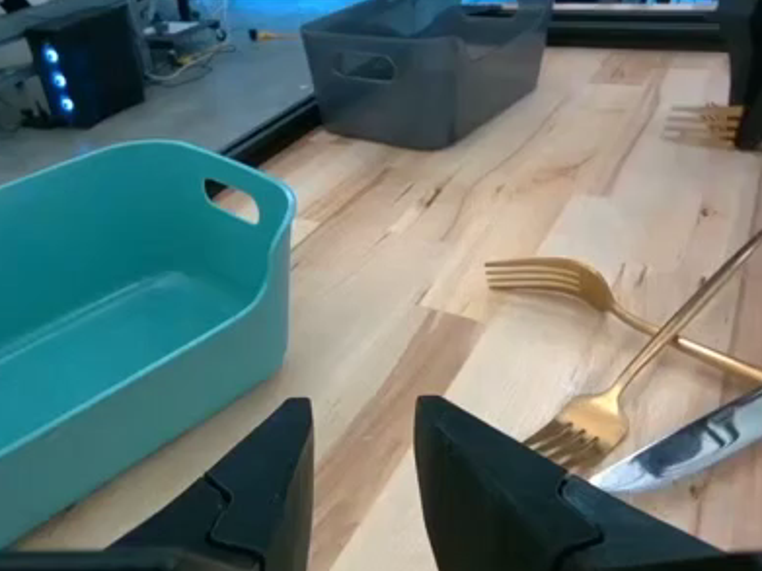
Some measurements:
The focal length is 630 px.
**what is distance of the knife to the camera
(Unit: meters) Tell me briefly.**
0.221 m.

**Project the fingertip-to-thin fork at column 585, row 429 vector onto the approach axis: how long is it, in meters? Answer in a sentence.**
I'd say 0.117 m.

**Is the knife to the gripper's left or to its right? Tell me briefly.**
Confirmed: right.

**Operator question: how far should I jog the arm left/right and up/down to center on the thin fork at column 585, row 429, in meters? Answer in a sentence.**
Shift 0.098 m right and 0.068 m down.

